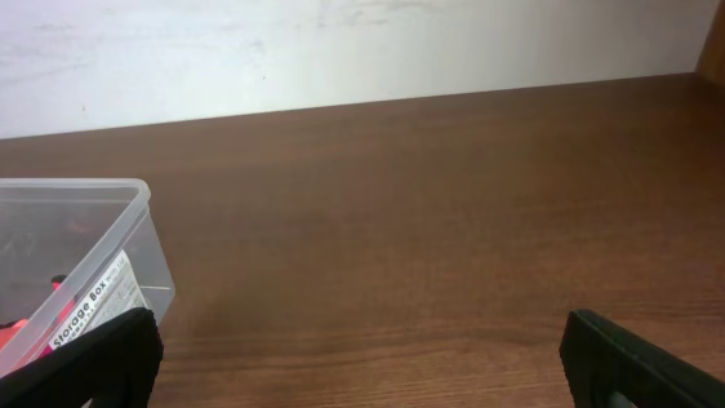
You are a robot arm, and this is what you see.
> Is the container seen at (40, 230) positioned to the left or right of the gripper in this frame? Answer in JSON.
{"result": "left"}
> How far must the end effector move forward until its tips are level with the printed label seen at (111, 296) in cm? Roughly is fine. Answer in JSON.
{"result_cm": 12}
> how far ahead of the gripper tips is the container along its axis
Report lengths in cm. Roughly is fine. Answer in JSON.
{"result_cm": 20}
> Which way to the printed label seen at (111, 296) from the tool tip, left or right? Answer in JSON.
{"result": "left"}
